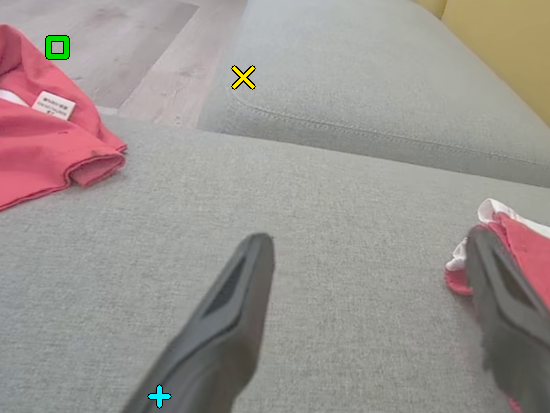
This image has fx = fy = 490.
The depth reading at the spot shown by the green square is one hundred sixty centimetres.
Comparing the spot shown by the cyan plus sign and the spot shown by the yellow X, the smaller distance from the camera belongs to the spot shown by the cyan plus sign.
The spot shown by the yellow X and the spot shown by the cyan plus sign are sixty-six centimetres apart.
